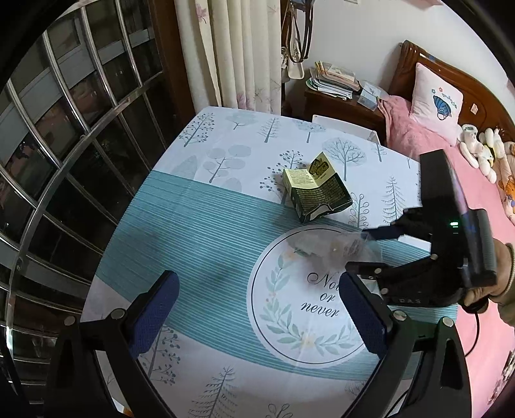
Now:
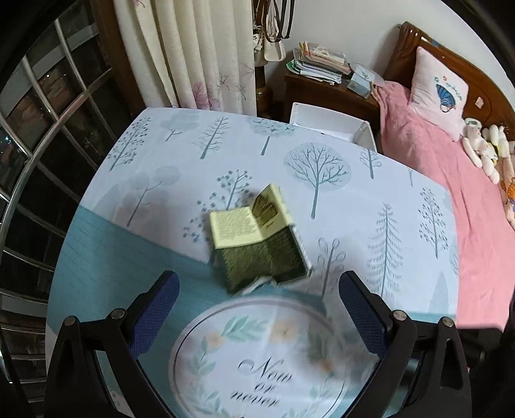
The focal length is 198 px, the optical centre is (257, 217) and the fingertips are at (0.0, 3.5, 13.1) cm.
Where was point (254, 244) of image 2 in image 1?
[313, 188]
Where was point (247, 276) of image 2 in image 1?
[311, 206]
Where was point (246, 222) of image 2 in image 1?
[306, 177]
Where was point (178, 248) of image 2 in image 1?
[257, 195]
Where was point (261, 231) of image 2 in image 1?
[317, 181]
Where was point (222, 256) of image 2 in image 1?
[295, 192]
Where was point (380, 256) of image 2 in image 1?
[392, 208]
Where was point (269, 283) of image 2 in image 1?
[324, 216]
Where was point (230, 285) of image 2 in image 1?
[299, 214]
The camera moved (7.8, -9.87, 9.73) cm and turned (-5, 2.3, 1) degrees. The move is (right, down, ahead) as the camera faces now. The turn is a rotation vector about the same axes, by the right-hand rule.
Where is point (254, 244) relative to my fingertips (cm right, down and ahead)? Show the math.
Same point in image 1: (313, 188)
Lens distortion: small
Without the rotation = (313, 188) rotated by (5, -2.3, -1) degrees = (305, 170)
Disparity in y = 170 - 244 = -74 px
Pixels from centre = 170 - 217 = -47 px
Depth = (focal length · move down - pixels from centre · move ahead) / disparity = (198 · (-9.87) - (-47) · 9.73) / (-74) = (-1954.26 - (-457.31)) / (-74) = -1496.95 / (-74) = 20.2 cm
Right of the camera = (x - centre x) · depth / focal length = (254 - 257) · 20.2 / 198 = -0.3 cm
Down from the camera = (y - centre y) · depth / focal length = (244 - 217) · 20.2 / 198 = 2.8 cm
Offset = (right, down, depth) - fingertips = (-0.3, 2.8, 20.2) - (0.0, 3.5, 13.1) = (-0.3, -0.7, 7.1) cm
Would closing now pinch that exact spot? no
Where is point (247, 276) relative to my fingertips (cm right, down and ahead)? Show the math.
Same point in image 1: (311, 206)
Lens distortion: small
Without the rotation = (311, 206) rotated by (5, -2.3, -1) degrees = (303, 188)
Disparity in y = 188 - 276 = -88 px
Pixels from centre = 188 - 217 = -29 px
Depth = (focal length · move down - pixels from centre · move ahead) / disparity = (198 · (-9.87) - (-29) · 9.73) / (-88) = (-1954.26 - (-282.17)) / (-88) = -1672.09 / (-88) = 19.0 cm
Right of the camera ≈ -1.0 cm
Down from the camera ≈ 5.9 cm
Offset = (right, down, depth) - fingertips = (-1.0, 5.9, 19.0) - (0.0, 3.5, 13.1) = (-1.0, 2.4, 5.9) cm
Would closing now pinch that exact spot? no
